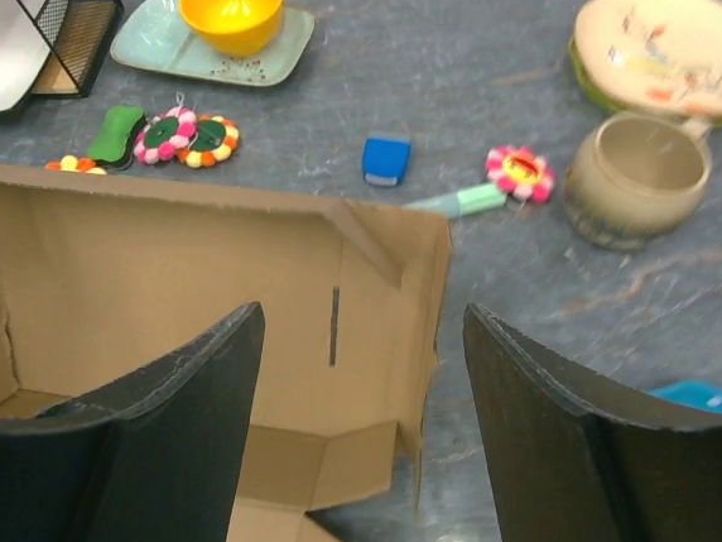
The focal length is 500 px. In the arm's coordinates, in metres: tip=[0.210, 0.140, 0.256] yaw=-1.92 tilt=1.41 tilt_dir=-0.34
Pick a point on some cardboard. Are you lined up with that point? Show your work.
Cardboard: at (97, 262)
Where the gripper would land if lowered vertically: (378, 439)
Error right in the image: about -0.192 m
Error up in the image: about 0.110 m
Image right, in the arm's axes = (cos(yaw), sin(yaw)) = (cos(-1.92), sin(-1.92)) = (-0.342, -0.940)
Image up, in the arm's axes = (-sin(yaw), cos(yaw)) = (0.940, -0.342)
Move = error right * image right + error up * image up = -0.192 * (-0.342, -0.940) + 0.110 * (0.940, -0.342) = (0.169, 0.143) m
Goal = tip + move = (0.210, 0.140) + (0.169, 0.143) = (0.379, 0.283) m
Length of the move = sqrt(0.169^2 + 0.143^2) = 0.221 m
Lined up (within 0.02 m)? 0.221 >= 0.02, so no
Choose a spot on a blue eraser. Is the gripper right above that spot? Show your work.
Blue eraser: at (386, 154)
Where the gripper would land if lowered vertically: (378, 439)
Error right in the image: about 0.012 m
Error up in the image: about 0.257 m
Image right, in the arm's axes = (cos(yaw), sin(yaw)) = (cos(-1.92), sin(-1.92)) = (-0.342, -0.940)
Image up, in the arm's axes = (-sin(yaw), cos(yaw)) = (0.940, -0.342)
Move = error right * image right + error up * image up = 0.012 * (-0.342, -0.940) + 0.257 * (0.940, -0.342) = (0.237, -0.099) m
Goal = tip + move = (0.210, 0.140) + (0.237, -0.099) = (0.447, 0.041) m
Length of the move = sqrt(0.237^2 + (-0.099)^2) = 0.257 m
Lined up (within 0.02 m)? 0.257 >= 0.02, so no
